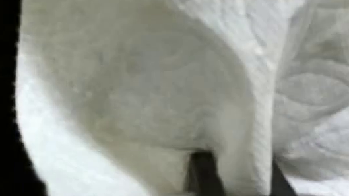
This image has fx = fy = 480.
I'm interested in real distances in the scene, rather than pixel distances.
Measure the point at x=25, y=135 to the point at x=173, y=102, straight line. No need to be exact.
5 cm.
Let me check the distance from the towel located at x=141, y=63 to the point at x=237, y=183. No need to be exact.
5 cm.
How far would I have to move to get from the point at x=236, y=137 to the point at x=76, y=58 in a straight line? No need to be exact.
5 cm.
